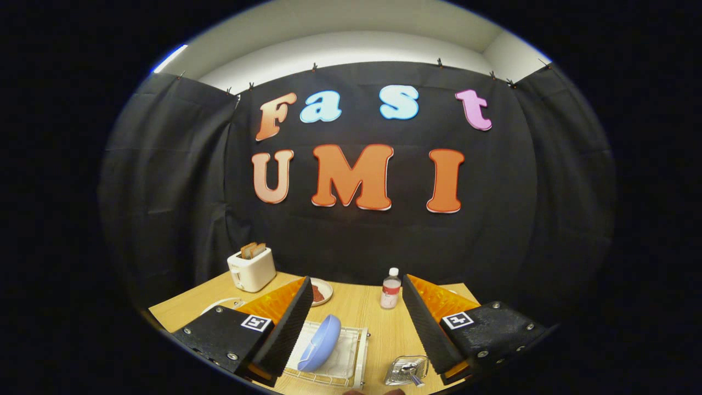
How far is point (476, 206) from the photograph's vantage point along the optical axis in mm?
620

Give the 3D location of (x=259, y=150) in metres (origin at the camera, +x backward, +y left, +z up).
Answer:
(-0.839, 0.531, 0.338)

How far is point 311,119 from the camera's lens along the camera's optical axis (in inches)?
29.80

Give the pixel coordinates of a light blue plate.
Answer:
(319, 343)

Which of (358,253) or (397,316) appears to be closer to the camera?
(397,316)

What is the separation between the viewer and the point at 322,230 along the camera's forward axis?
0.778 meters

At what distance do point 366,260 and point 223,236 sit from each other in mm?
847

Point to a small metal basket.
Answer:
(405,368)

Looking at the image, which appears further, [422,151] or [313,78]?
[313,78]

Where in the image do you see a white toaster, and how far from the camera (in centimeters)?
(252, 269), 52.4 centimeters

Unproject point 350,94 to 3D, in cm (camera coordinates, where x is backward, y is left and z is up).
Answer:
(-70.5, 3.0, 60.0)

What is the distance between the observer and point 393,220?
2.306 ft

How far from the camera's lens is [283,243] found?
83.9cm

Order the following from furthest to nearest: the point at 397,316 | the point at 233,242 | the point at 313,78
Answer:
the point at 233,242 → the point at 313,78 → the point at 397,316

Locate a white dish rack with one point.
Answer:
(351, 362)

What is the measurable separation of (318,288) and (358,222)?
349 mm

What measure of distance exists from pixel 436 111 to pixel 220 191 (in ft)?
4.082

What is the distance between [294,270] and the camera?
835 mm

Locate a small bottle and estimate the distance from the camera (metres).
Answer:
(390, 289), 0.477 metres

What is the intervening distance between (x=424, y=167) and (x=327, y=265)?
65.0cm

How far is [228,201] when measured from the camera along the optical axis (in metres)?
0.890

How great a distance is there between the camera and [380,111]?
0.683 meters
